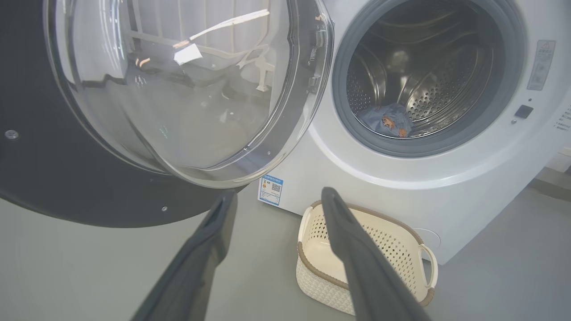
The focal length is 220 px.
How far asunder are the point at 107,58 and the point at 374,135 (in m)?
0.48

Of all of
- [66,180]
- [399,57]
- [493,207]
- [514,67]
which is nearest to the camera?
[66,180]

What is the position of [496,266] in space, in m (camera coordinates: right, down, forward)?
(0.619, 0.320, 0.610)

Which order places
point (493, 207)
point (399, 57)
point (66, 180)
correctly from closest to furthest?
point (66, 180) < point (493, 207) < point (399, 57)

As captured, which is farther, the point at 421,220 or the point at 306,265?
the point at 421,220

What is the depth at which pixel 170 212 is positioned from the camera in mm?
285

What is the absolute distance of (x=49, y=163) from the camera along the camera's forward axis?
0.17 m

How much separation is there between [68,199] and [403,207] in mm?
589

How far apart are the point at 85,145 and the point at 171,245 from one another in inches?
16.87

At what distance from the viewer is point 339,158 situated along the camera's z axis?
0.53 meters

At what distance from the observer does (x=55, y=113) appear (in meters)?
0.16

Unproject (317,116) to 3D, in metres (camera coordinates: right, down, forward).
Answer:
(0.073, -0.092, 0.490)

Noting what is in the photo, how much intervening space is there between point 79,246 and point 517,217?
1.44 meters

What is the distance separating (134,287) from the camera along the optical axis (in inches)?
17.30

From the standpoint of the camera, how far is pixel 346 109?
0.46 m

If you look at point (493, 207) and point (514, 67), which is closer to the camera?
point (514, 67)

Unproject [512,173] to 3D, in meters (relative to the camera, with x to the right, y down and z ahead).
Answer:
(0.442, 0.031, 0.405)

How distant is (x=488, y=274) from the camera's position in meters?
0.58

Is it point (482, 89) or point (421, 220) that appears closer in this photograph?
point (482, 89)

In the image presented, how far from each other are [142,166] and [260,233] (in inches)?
17.02

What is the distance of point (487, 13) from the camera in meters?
0.32

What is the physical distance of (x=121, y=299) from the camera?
416 mm

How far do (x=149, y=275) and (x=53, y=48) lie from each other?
1.579 ft
